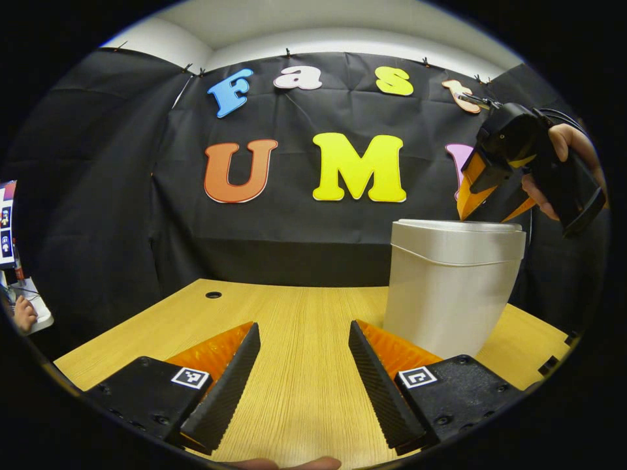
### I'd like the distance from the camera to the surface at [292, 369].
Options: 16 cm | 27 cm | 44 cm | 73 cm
27 cm

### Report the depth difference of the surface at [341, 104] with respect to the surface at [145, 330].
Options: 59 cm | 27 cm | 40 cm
40 cm

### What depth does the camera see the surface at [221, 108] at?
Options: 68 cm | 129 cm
68 cm

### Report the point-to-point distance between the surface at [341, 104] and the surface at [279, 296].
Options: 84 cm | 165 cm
84 cm

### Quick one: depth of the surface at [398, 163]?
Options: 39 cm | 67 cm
67 cm

